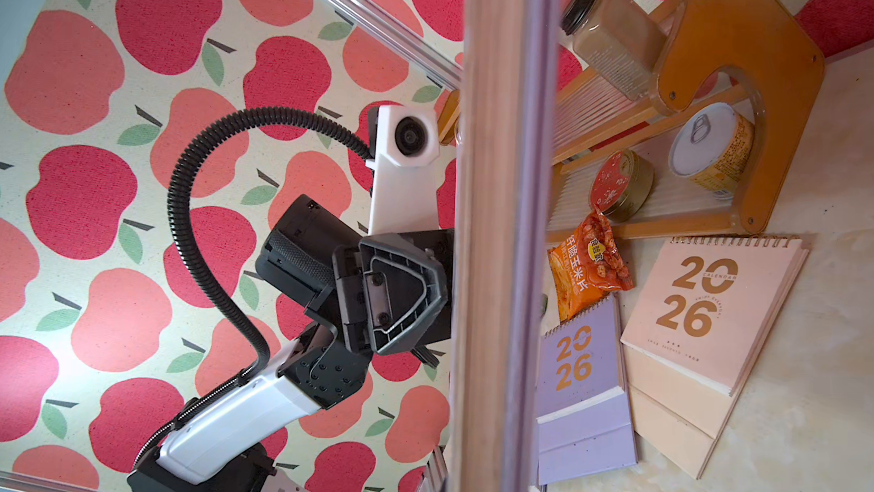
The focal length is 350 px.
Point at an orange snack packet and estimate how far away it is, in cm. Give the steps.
Pixel: (586, 262)
Opposite edges: (553, 276), (618, 249)
Size in pixels = sqrt((618 - 553)^2 + (276 - 249)^2) = 70 px
Actual size ≈ 11.1 cm
Depth = focal length * actual size / size in pixels = 350 * 11.1 / 70 = 55.5 cm
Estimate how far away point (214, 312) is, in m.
0.71
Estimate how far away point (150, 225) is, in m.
0.66
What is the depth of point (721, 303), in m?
0.35
